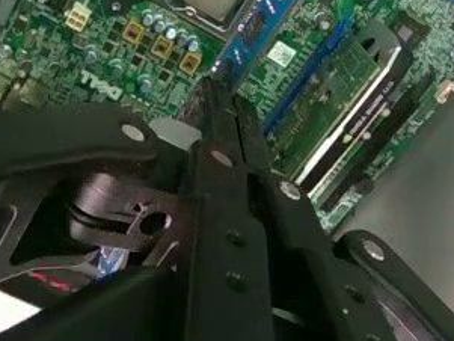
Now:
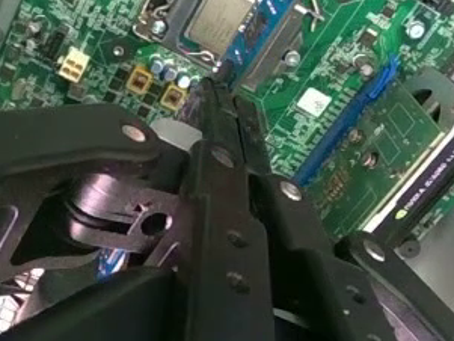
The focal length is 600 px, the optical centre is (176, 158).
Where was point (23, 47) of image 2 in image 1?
[35, 1]
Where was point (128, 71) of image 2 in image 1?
[124, 24]
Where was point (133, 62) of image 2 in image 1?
[128, 16]
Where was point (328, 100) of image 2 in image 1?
[293, 52]
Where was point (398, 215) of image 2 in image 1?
[345, 138]
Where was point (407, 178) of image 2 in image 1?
[352, 107]
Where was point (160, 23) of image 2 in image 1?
out of view
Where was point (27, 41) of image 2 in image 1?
out of view
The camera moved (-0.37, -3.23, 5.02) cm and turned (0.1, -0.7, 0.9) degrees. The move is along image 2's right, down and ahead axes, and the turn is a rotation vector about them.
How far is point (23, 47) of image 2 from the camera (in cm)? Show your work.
Same point in image 1: (35, 1)
Lens distortion: small
Without the rotation = (35, 1) rotated by (-0.1, 0.7, -0.9) degrees = (40, 5)
Disparity in y = 5 − 47 = -42 px
Pixels from centre = 5 − 158 = -153 px
Depth = (focal length × move down − pixels from centre × move ahead) ÷ disparity = (600 × (-3.23) − (-153) × 5.02) ÷ (-42) = (-1938 − (-768.06)) ÷ (-42) = -1169.94 ÷ (-42) = 27.9 cm
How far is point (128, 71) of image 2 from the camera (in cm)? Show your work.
Same point in image 1: (124, 24)
Lens distortion: small
Without the rotation = (124, 24) rotated by (-0.1, 0.7, -0.9) degrees = (129, 26)
Disparity in y = 26 − 71 = -45 px
Pixels from centre = 26 − 158 = -132 px
Depth = (focal length × move down − pixels from centre × move ahead) ÷ disparity = (600 × (-3.23) − (-132) × 5.02) ÷ (-45) = (-1938 − (-662.64)) ÷ (-45) = -1275.36 ÷ (-45) = 28.3 cm
